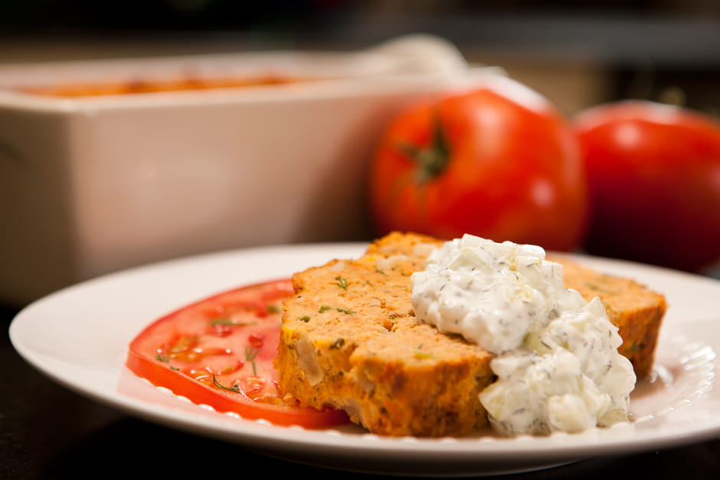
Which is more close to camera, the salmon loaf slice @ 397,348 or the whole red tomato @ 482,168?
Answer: The salmon loaf slice
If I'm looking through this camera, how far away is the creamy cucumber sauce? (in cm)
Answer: 32.8 cm
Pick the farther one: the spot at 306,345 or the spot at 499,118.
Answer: The spot at 499,118
